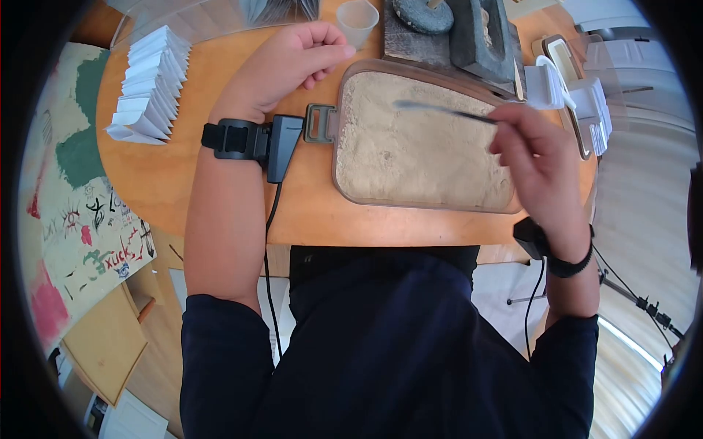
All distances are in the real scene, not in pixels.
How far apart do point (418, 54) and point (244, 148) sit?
20.7 centimetres

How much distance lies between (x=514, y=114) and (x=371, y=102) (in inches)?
6.15

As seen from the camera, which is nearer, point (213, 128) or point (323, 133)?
point (213, 128)

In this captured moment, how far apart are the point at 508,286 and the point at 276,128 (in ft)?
5.28

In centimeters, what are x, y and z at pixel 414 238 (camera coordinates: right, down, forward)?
(6.9, 2.4, 29.7)

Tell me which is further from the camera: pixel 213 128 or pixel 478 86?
pixel 478 86

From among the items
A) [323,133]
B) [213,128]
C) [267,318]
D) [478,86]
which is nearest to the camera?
[213,128]

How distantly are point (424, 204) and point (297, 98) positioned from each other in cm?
20.0

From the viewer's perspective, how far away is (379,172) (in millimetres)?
259

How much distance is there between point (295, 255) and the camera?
412 mm

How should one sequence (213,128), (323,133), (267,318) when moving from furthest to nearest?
(267,318) → (323,133) → (213,128)

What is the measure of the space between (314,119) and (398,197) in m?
0.13

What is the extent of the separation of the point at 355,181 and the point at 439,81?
0.558 feet

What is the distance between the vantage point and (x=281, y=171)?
0.21m

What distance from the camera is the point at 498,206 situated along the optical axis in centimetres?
29.8

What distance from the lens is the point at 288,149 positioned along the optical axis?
205mm

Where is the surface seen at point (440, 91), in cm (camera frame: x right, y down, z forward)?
(10.0, -16.5, 24.3)

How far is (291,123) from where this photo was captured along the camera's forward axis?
0.19 metres

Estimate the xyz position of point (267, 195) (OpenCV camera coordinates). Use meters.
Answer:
(-0.110, -0.028, 0.243)

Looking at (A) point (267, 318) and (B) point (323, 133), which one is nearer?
(B) point (323, 133)

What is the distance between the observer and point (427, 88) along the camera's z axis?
0.24m

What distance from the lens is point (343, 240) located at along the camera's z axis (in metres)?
0.28

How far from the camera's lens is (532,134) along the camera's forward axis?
0.13 meters
